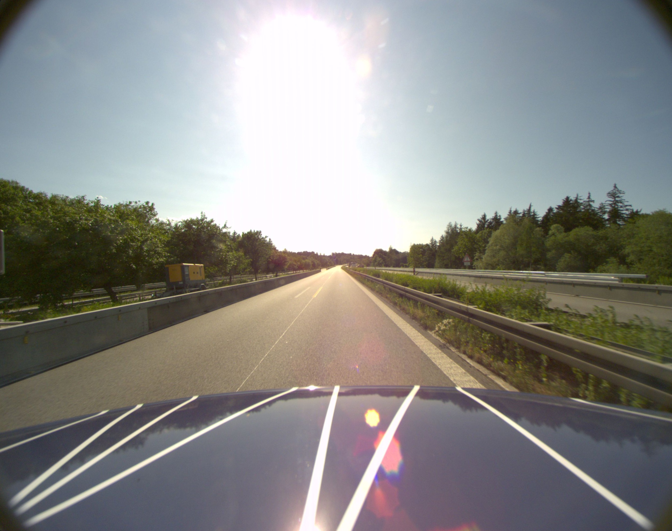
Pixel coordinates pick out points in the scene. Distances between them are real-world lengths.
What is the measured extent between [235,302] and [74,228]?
7076 mm

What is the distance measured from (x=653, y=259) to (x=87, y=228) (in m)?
48.0

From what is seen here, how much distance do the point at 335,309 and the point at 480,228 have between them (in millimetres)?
78655

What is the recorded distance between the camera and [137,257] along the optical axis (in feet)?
42.8

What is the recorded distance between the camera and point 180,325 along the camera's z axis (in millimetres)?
6916

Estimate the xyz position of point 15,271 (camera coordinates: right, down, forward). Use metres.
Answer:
(-13.16, 0.12, 9.65)

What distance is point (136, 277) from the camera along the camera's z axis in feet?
44.5

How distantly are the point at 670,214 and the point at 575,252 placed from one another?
446 inches

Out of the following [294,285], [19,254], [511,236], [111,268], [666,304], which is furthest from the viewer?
[511,236]

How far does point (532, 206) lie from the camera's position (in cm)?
6877

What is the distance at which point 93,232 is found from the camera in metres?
10.3

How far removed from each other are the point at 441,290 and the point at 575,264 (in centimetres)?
4182

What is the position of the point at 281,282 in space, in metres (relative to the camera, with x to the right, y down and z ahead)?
(-4.64, 1.19, 19.77)

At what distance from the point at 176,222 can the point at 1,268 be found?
44.1ft

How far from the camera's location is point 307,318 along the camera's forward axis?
7608mm

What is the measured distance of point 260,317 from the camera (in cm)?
794

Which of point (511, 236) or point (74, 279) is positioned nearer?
point (74, 279)

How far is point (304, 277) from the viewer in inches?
1277

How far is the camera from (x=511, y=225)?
4684 cm

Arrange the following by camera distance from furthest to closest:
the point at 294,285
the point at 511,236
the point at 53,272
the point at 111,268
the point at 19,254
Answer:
the point at 511,236 → the point at 294,285 → the point at 111,268 → the point at 53,272 → the point at 19,254

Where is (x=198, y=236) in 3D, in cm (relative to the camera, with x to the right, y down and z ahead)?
(-1141, -256, 1941)

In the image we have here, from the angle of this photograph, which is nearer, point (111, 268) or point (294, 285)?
point (111, 268)

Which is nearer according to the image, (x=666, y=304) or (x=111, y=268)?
(x=666, y=304)
